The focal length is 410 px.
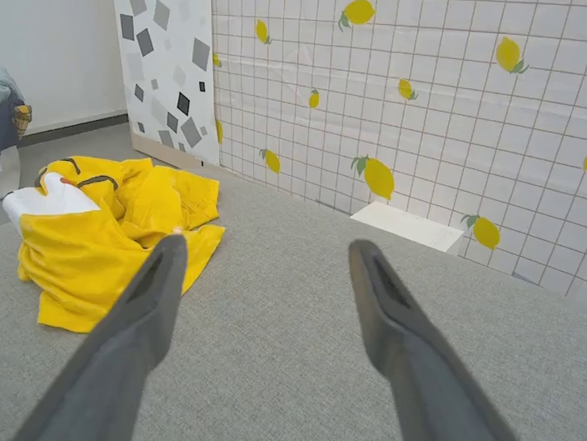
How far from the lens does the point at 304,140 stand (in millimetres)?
1097

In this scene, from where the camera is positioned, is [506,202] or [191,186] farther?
[506,202]

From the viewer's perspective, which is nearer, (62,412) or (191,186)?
(62,412)

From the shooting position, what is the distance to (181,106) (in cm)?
136.2

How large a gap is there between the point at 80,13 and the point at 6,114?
28.06 inches

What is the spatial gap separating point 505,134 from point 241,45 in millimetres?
696

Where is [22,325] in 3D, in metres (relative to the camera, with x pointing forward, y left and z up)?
(0.306, 0.214, -0.084)

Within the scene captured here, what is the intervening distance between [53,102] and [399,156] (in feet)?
5.103

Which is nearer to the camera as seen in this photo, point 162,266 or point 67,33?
point 162,266

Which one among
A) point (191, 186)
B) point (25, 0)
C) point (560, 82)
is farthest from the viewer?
point (25, 0)

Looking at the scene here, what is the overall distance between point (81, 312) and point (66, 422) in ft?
0.920

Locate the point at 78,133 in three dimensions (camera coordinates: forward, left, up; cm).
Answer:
(187.4, 103.1, 41.7)

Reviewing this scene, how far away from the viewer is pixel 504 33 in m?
0.741

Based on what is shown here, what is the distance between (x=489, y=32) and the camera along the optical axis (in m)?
0.755

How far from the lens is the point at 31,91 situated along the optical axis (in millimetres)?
1622

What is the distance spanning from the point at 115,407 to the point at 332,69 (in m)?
0.987

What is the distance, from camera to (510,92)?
30.33 inches

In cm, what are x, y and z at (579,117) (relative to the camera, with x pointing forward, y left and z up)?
(72.2, -47.5, 17.3)

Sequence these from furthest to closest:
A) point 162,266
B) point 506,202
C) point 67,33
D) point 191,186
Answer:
point 67,33, point 506,202, point 191,186, point 162,266

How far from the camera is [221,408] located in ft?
0.823

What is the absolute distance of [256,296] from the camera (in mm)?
343

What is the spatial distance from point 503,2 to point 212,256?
2.245 ft

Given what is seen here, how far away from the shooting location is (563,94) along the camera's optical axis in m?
0.723
